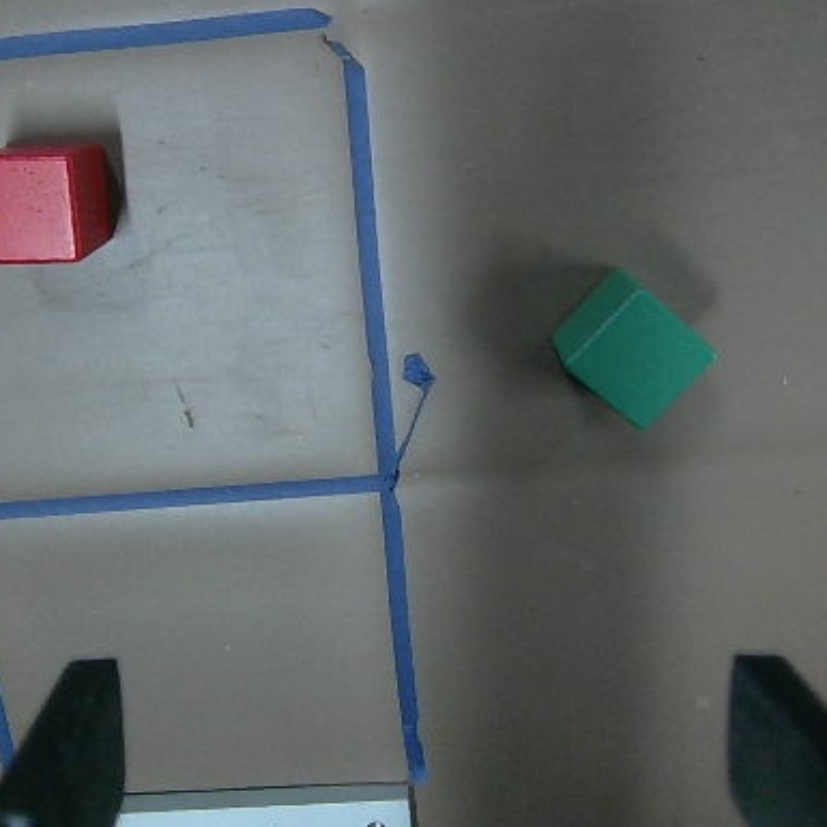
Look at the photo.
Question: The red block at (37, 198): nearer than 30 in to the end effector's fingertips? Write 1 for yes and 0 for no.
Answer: 1

